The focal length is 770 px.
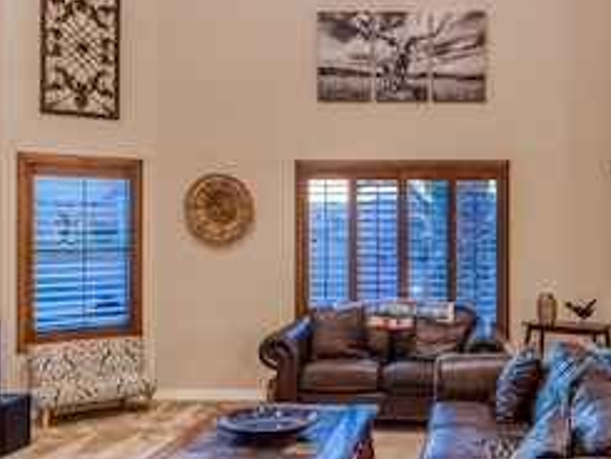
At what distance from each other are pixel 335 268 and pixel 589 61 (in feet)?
9.35

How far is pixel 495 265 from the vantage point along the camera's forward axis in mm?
6500

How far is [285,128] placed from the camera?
6854 millimetres

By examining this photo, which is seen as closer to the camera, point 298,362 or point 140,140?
point 298,362

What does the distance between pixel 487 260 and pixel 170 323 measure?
9.18ft

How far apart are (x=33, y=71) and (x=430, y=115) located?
319cm

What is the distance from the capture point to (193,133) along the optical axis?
701cm

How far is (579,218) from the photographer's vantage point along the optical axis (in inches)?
249

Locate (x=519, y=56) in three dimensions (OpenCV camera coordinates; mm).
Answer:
(1860, -1504, 6369)

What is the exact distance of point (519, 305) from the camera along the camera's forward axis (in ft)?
21.3

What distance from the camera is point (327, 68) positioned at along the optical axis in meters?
6.73

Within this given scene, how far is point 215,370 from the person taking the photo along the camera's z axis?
278 inches

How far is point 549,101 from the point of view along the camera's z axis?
20.8 feet

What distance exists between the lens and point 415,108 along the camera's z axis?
661 cm

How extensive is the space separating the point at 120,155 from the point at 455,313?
123 inches

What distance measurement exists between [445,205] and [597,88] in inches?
65.8

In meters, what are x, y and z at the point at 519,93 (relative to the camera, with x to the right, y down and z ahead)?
(1.86, -1.18, 6.39)

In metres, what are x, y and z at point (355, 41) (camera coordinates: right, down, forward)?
(0.45, -1.65, 6.65)

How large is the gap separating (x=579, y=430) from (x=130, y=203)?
492cm
